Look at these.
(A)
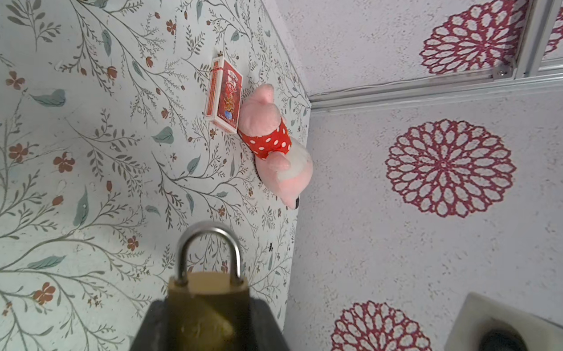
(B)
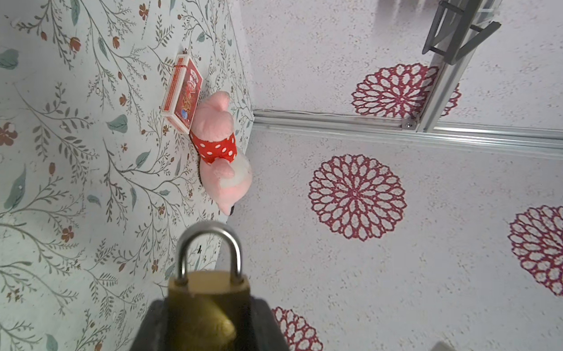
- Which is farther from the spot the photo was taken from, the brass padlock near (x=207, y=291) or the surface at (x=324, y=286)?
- The surface at (x=324, y=286).
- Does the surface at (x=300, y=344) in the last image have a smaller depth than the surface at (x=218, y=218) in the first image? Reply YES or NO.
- NO.
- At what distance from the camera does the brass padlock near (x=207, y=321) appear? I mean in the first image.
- 8.1cm.
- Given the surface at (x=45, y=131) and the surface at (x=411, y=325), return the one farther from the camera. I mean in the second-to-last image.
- The surface at (x=411, y=325).
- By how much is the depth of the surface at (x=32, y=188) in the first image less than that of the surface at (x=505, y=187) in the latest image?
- 57.5cm.
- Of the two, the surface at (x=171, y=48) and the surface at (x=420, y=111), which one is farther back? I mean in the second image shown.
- The surface at (x=420, y=111).
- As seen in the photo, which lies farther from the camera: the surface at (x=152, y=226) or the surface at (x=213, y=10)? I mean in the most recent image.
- The surface at (x=213, y=10).
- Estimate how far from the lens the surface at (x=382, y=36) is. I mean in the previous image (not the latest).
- 67.6cm.
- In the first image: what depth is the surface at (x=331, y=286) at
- 69.8cm.
